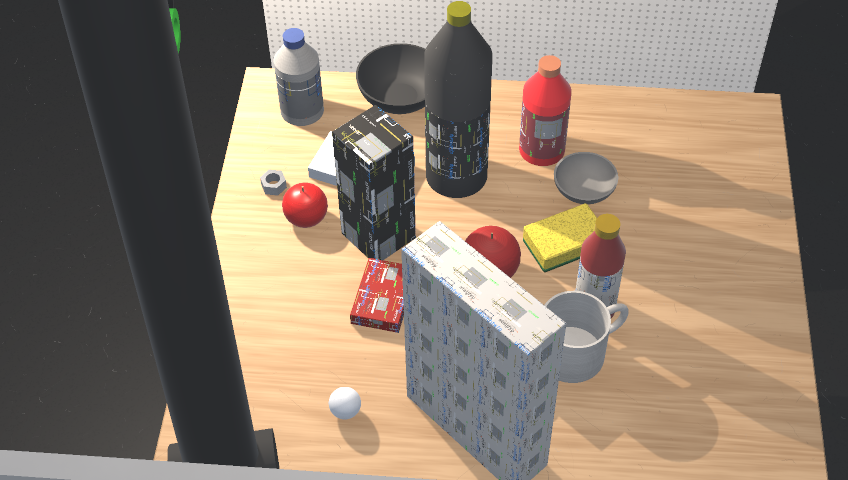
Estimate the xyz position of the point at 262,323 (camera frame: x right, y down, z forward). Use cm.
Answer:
(-21.1, 10.9, 169.3)

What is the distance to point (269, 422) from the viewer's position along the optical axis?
5.252ft

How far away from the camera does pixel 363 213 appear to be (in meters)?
1.686

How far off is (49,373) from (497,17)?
3.832 feet

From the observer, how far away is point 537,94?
176.2cm

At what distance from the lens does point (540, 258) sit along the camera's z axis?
1731mm

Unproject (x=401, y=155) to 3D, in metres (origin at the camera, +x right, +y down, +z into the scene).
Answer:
(-0.028, -0.106, 1.625)

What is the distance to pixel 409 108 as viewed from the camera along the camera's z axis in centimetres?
187.7

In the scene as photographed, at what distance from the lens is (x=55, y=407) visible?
2.539m

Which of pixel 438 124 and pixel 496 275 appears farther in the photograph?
pixel 438 124

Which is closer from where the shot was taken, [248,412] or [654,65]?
[248,412]

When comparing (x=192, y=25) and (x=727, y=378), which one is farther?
(x=192, y=25)

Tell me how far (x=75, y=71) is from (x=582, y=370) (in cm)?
191.7

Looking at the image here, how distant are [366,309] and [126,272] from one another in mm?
1200

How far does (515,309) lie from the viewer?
1.335 metres

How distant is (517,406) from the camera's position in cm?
138.9

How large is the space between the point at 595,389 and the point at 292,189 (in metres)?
0.490
